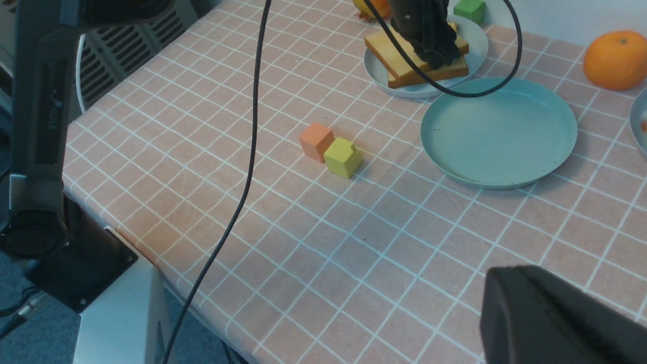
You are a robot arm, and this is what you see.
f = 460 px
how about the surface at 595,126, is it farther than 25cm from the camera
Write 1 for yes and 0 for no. 1
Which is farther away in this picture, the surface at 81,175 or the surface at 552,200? surface at 81,175
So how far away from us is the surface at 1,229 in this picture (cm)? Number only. 44.9
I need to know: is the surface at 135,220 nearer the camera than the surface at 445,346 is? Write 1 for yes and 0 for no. 0
